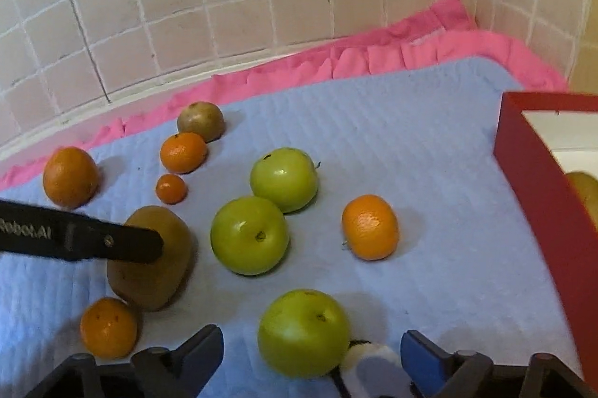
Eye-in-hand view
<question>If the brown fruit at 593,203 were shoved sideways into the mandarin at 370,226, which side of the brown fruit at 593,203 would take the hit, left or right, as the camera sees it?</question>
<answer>left</answer>
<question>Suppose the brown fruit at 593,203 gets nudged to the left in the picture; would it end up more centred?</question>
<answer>yes</answer>
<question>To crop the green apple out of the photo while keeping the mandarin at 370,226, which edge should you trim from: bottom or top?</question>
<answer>bottom</answer>
